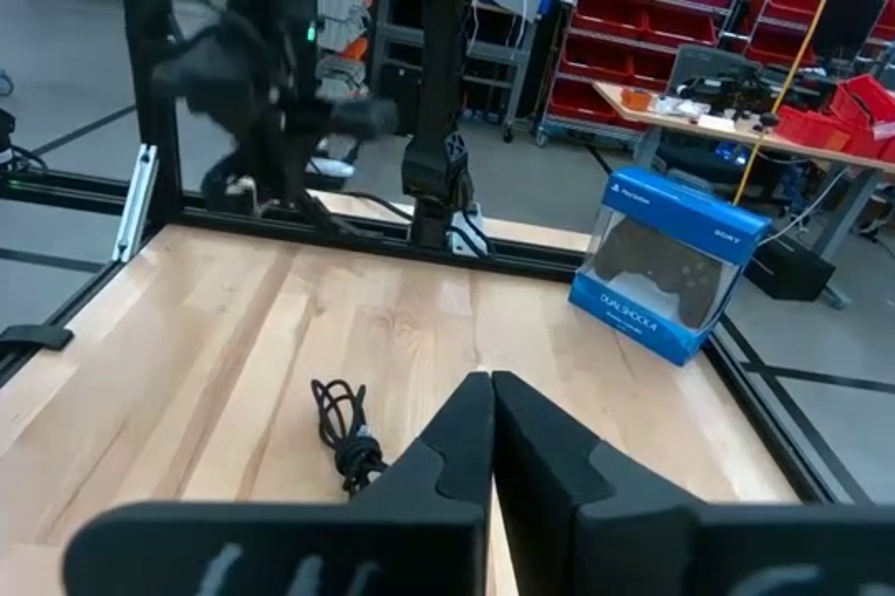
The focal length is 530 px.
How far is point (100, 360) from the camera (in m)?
0.494
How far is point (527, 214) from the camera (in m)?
3.018
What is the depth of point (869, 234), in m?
3.628
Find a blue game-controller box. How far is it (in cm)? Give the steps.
Position in the image: (673, 240)
Edges: (620, 330), (696, 189)
Size in the image = √((696 − 620)² + (330 − 189)²) = 160 px
Real size ≈ 19.1 cm
Distance from the camera = focal length × real size ÷ size in the image = 530 × 19.1 ÷ 160 = 63.3 cm
